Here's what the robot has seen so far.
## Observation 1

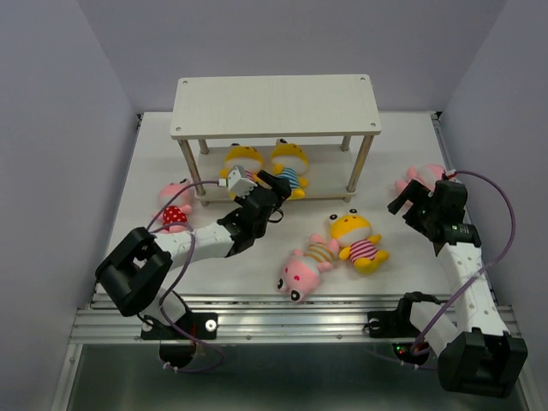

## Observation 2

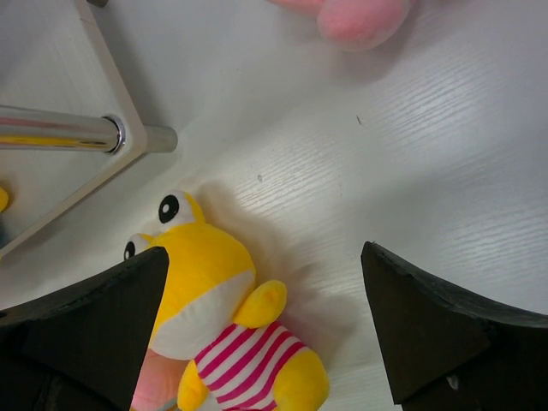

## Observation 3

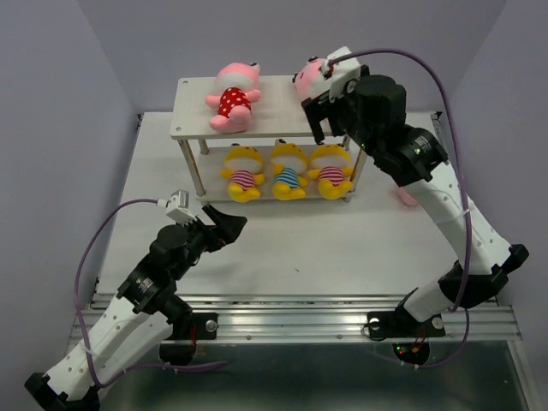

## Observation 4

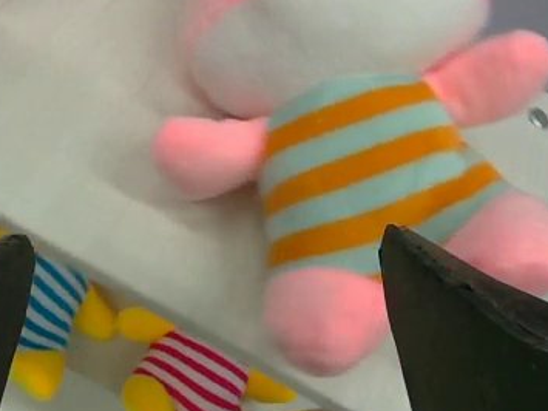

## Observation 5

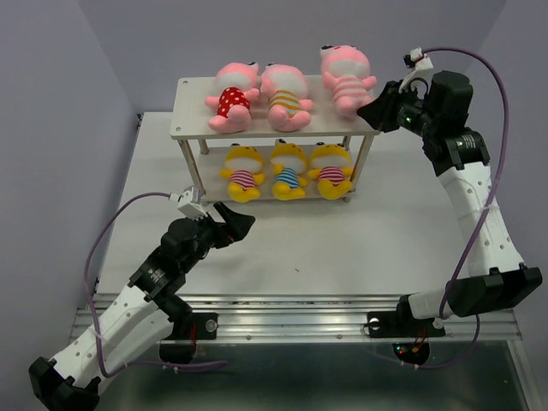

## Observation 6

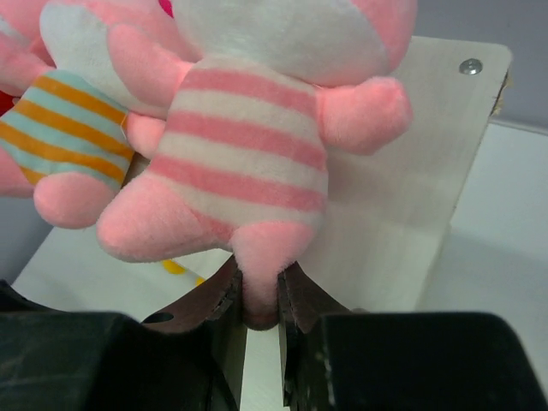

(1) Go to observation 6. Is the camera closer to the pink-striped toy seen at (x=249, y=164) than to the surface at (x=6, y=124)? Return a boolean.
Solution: true
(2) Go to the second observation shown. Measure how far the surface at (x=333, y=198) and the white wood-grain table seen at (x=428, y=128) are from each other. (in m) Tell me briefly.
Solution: Somewhere around 0.083 metres.
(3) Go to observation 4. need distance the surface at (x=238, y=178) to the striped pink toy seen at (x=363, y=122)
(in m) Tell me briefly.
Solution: About 0.048 metres, straight-line.
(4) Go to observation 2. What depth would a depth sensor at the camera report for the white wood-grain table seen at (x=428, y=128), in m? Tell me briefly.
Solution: Around 0.231 metres.
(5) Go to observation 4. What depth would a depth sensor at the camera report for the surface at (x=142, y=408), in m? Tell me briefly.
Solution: Approximately 0.403 metres.
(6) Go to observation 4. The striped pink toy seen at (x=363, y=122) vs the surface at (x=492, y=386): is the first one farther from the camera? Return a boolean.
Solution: true
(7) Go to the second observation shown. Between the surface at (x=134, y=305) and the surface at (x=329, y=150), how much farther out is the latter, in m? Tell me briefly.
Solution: It's 0.145 metres deeper.
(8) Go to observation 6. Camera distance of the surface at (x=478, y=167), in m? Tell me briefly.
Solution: Looks like 0.520 metres.
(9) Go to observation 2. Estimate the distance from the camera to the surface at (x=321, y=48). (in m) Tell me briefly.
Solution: That's 0.251 metres.
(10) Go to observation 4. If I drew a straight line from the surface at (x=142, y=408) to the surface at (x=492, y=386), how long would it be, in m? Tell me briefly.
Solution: I'd say 0.350 metres.
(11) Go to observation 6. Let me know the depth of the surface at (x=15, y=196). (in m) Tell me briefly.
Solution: I'd estimate 0.203 metres.
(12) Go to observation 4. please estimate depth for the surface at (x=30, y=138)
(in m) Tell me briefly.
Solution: 0.226 metres, roughly.
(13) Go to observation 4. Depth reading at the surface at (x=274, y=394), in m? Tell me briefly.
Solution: The depth is 0.456 metres.
